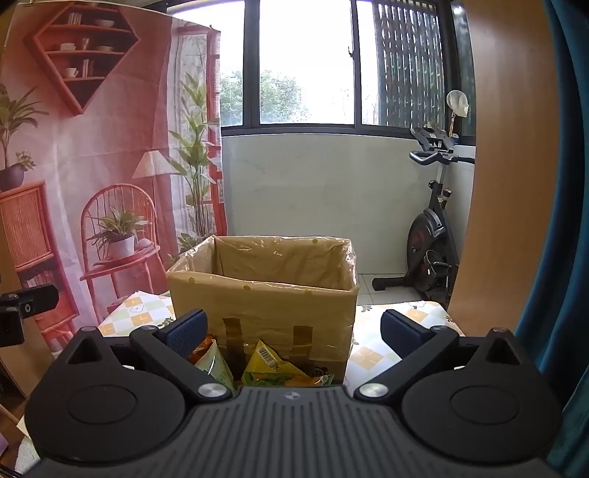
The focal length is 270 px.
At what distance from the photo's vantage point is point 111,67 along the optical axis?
0.828 m

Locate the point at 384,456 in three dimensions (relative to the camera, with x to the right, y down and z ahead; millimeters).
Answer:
(17, 38, 36)

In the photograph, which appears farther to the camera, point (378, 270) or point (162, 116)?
point (378, 270)

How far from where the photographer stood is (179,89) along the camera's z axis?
1191mm

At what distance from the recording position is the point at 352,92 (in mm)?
1693

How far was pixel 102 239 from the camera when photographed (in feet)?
3.223

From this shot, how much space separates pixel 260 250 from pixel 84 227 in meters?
0.877

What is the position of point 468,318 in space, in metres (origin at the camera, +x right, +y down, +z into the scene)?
(0.439, 0.187, 0.565)

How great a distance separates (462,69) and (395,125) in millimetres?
745

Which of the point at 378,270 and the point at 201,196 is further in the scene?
the point at 378,270

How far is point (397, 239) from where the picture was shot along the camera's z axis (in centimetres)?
185.2

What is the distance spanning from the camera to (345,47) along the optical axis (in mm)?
1580

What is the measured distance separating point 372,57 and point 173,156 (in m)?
1.536

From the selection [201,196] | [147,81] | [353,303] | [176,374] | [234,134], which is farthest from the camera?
[234,134]

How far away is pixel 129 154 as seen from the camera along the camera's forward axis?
3.405ft

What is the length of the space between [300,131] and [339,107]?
34.6 centimetres

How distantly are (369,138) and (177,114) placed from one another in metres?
1.171

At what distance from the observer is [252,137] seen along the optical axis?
64.37 inches

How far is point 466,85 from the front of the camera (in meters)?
1.432

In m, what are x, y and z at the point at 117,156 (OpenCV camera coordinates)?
(-0.762, -0.383, 0.986)

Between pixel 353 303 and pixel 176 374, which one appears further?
pixel 353 303

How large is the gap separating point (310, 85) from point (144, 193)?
129.3cm

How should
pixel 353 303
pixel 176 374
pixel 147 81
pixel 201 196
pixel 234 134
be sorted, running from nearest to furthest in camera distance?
pixel 176 374
pixel 353 303
pixel 147 81
pixel 201 196
pixel 234 134
